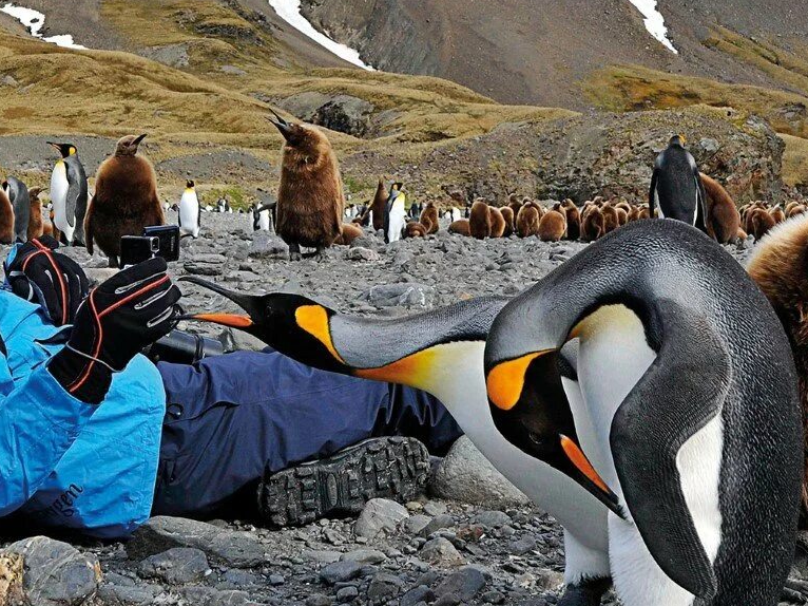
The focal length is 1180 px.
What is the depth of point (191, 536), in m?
3.285
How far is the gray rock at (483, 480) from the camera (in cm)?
371.1
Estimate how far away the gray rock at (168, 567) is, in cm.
306.8
